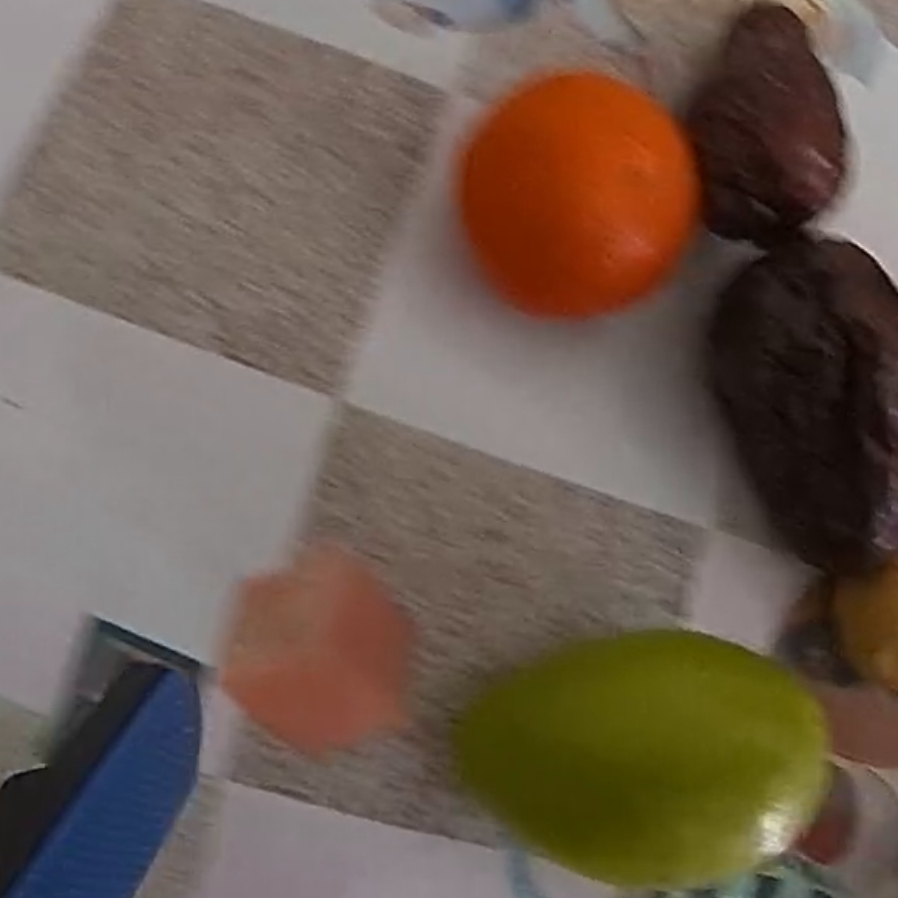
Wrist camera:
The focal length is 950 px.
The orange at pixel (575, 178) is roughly 3.7 cm across.
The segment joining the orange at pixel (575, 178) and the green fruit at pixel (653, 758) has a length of 8.1 cm.
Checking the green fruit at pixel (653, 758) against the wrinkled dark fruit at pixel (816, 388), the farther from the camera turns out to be the wrinkled dark fruit.
